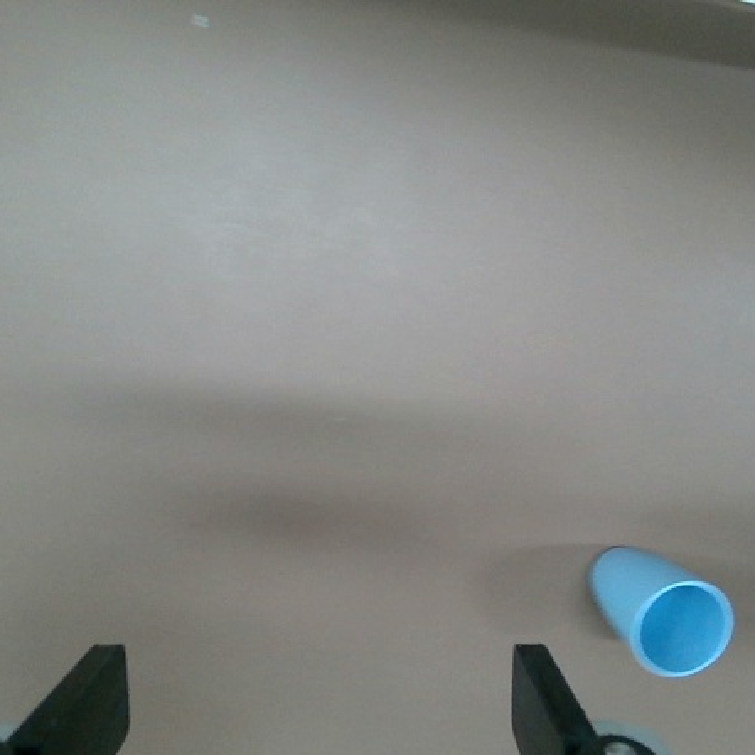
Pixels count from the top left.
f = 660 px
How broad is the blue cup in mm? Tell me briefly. The true width of the blue cup is 76 mm.
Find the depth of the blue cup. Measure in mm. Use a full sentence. The picture puts the blue cup at a depth of 546 mm.
